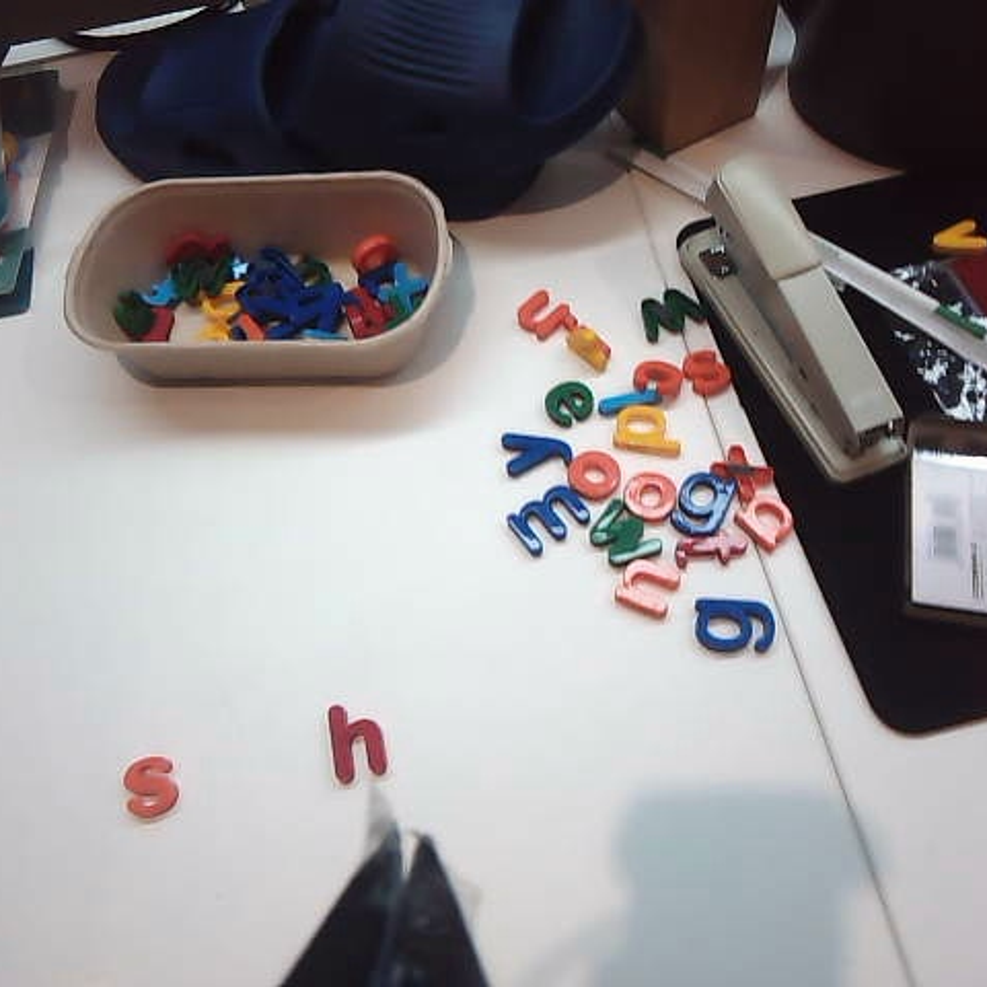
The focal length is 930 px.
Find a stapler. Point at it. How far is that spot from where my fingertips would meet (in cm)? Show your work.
Where the fingertips would meet: at (403, 854), depth ≈ 9.6 cm
Stapler: at (755, 268), depth ≈ 43.2 cm
Forward = object depth - fingertip depth = 43.2 - 9.6 = 33.6 cm
Right of the fingertips ≈ 13.1 cm
Down from the fingertips ≈ -14.0 cm
Distance = √(forward² + right² + down²) = √(33.6² + 13.1² + (-14.0)²) = 38.7 cm
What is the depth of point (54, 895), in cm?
37.0
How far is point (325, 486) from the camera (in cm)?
45.1
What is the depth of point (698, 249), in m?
0.488
